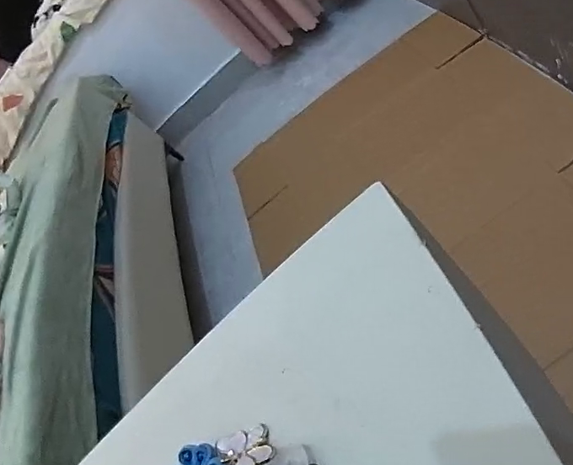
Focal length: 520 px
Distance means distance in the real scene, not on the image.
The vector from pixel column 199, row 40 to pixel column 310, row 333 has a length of one hundred fifty-three centimetres.
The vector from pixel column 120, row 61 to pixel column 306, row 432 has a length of one hundred fifty-eight centimetres.
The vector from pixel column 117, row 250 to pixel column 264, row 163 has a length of forty-seven centimetres.
